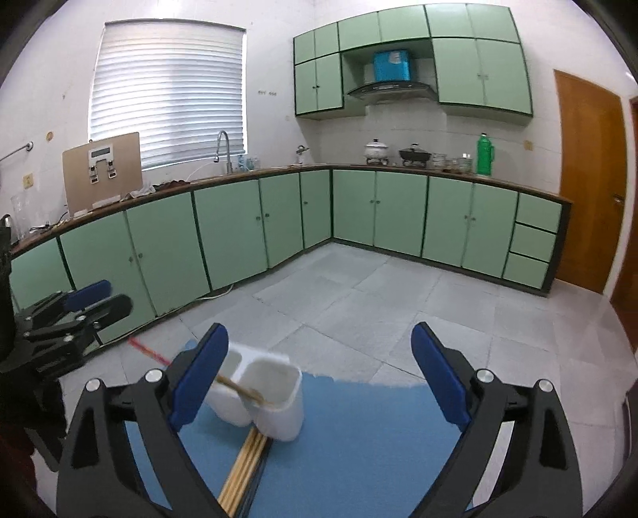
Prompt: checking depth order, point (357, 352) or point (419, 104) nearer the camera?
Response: point (357, 352)

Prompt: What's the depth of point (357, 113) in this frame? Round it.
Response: 2.2 metres

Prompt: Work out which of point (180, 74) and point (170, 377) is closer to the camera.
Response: point (170, 377)

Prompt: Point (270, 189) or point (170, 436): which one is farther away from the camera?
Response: point (270, 189)

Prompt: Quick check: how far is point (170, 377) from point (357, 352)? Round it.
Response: 1.1 metres

